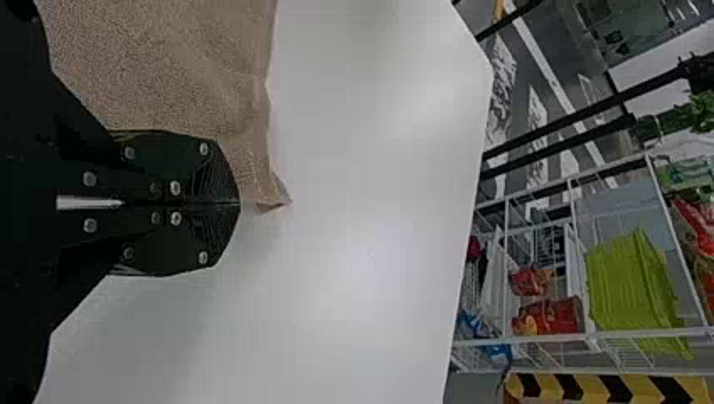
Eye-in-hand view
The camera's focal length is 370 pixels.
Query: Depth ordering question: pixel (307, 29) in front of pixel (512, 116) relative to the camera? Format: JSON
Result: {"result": true}
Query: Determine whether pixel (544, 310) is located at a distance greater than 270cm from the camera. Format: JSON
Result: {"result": false}
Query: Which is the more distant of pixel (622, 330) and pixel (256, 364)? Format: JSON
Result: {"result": "pixel (622, 330)"}
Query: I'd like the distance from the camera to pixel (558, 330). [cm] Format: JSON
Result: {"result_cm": 129}
